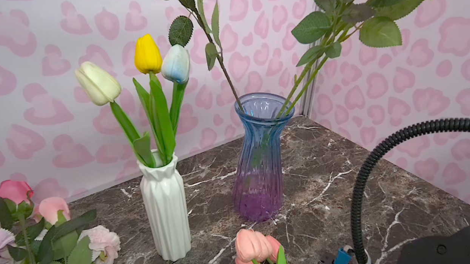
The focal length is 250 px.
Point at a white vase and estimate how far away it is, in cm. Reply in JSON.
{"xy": [162, 183], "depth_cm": 35.3}
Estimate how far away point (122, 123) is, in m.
0.315
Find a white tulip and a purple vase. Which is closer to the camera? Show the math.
White tulip: at (102, 87), depth ≈ 26.9 cm
Purple vase: at (257, 185), depth ≈ 47.2 cm
Comparison: 26.9 < 47.2
Answer: white tulip
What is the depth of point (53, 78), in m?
0.458
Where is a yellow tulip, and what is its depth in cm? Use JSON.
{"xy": [147, 59], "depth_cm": 32.0}
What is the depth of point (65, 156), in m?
0.524
